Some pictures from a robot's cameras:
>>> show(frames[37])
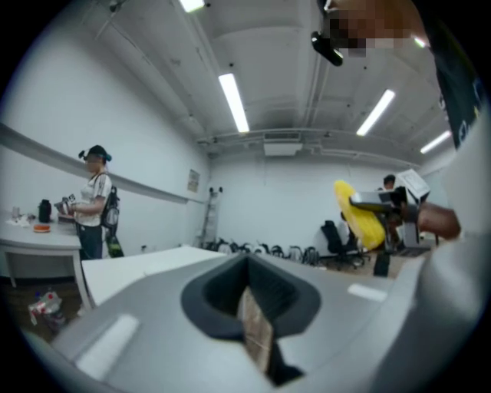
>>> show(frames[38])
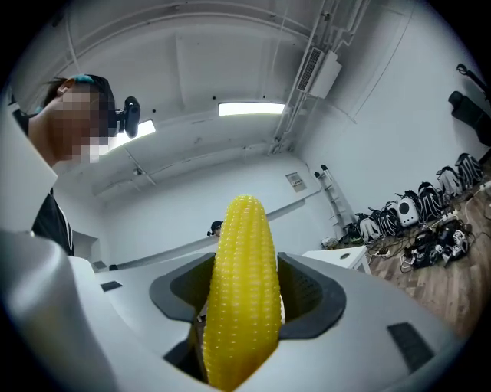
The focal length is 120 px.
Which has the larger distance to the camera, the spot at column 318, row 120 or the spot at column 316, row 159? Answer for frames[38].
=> My answer is the spot at column 316, row 159.
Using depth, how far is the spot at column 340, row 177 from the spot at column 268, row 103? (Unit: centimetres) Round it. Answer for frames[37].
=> Best guess: 292 cm.
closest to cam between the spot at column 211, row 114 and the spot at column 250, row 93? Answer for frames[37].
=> The spot at column 250, row 93 is nearer the lens.
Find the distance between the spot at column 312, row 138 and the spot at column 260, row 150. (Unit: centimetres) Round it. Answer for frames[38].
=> ~149 cm
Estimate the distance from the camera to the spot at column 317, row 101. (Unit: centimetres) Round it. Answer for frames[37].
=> It's 185 cm away.
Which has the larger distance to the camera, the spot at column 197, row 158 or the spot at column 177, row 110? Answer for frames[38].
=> The spot at column 197, row 158, I'd say.
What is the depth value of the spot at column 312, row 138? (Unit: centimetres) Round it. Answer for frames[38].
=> It's 271 cm away.
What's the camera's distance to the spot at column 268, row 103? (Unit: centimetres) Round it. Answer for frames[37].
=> Roughly 215 cm from the viewpoint.
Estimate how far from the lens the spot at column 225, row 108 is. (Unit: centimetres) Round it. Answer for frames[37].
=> About 218 cm.
